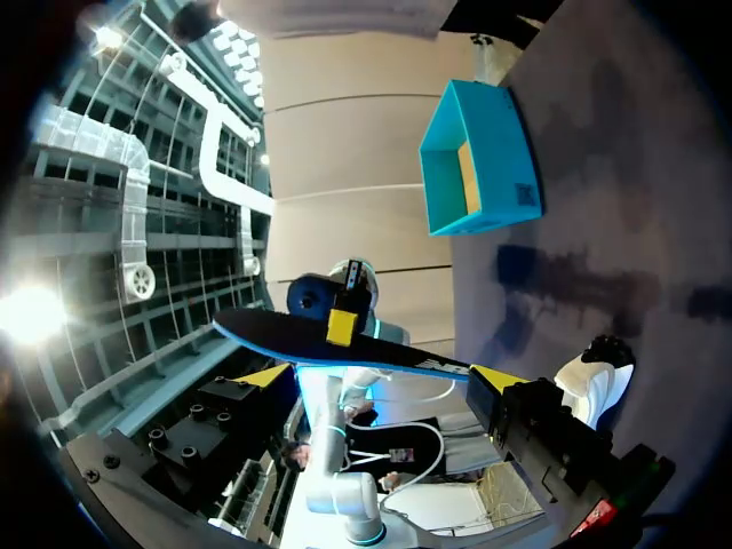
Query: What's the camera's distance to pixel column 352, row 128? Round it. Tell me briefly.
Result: About 5ft.
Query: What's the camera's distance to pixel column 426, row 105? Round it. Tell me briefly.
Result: About 5ft.
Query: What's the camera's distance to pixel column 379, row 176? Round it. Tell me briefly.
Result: About 6ft.
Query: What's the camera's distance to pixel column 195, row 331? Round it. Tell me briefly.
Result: About 14ft.
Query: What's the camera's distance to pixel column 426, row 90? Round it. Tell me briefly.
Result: About 5ft.
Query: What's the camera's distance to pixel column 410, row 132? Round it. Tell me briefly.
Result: About 5ft.
